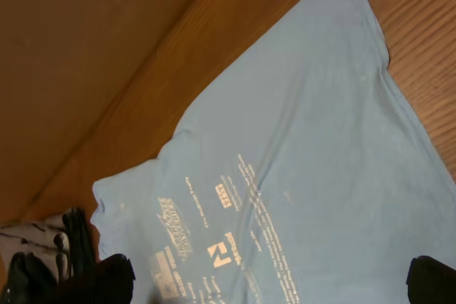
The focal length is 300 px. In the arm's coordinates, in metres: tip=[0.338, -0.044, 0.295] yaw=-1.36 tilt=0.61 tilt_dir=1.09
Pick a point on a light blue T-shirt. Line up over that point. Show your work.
Light blue T-shirt: pixel (271, 224)
Going straight down, the gripper lands at: (390, 180)
Offset right in the image ≈ -0.168 m
Offset up in the image ≈ -0.078 m
Image right, in the arm's axes = (cos(yaw), sin(yaw)) = (cos(-1.36), sin(-1.36)) = (0.209, -0.978)
Image up, in the arm's axes = (-sin(yaw), cos(yaw)) = (0.978, 0.209)
Move = offset right * image right + offset up * image up = -0.168 * (0.209, -0.978) + (-0.078) * (0.978, 0.209) = (-0.111, 0.148) m
Goal = tip + move = (0.338, -0.044) + (-0.111, 0.148) = (0.227, 0.104) m
Length of the move = sqrt((-0.111)^2 + 0.148^2) = 0.185 m
Already lined up (within 0.02 m)? 0.185 >= 0.02, so no
